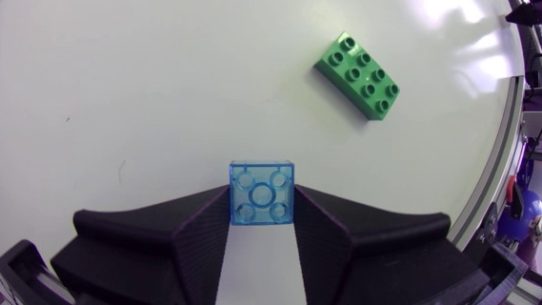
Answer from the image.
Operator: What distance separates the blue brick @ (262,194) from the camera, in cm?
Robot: About 10.6 centimetres.
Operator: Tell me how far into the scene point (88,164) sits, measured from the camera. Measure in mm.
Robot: About 138 millimetres.
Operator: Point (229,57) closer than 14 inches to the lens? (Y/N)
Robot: Y.
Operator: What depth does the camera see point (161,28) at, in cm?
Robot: About 13.2 centimetres.
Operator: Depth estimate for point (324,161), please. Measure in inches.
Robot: About 6.3 inches.
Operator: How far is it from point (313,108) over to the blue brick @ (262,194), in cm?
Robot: About 8.0 centimetres.
